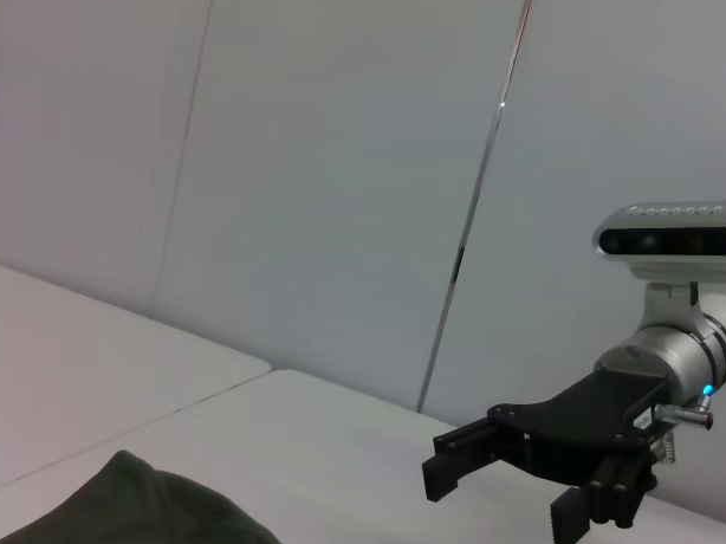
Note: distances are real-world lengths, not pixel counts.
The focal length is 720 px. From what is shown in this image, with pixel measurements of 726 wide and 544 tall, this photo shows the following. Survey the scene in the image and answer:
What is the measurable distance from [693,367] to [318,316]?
1.579 ft

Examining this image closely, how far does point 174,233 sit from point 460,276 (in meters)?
0.362

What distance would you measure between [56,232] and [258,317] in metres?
0.306

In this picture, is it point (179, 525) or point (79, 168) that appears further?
point (79, 168)

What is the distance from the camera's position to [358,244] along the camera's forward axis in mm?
815

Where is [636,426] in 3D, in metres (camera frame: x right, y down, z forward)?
(0.137, 0.077, 0.365)

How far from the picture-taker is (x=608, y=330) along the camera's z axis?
73.2cm

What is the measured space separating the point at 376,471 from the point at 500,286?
0.827 ft

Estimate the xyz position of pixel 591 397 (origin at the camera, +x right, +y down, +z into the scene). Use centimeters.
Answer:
(12.4, 6.8, 39.3)

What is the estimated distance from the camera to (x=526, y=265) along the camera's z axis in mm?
755

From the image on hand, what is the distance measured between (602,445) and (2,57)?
91.6cm

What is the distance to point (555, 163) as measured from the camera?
0.740m

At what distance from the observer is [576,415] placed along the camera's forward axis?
14.81 inches

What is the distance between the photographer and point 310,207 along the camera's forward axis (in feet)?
2.731

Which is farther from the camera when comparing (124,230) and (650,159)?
(124,230)

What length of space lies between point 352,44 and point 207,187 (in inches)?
9.56

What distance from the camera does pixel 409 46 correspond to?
0.786m

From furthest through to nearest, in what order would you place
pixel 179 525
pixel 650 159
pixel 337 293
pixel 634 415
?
pixel 337 293
pixel 650 159
pixel 179 525
pixel 634 415

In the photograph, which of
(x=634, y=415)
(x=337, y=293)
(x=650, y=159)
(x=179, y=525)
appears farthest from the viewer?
(x=337, y=293)

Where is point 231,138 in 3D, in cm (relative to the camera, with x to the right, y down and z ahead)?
(-15.7, -15.9, 86.1)

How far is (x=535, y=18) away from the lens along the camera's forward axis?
74.0cm

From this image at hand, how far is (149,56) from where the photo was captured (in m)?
0.887
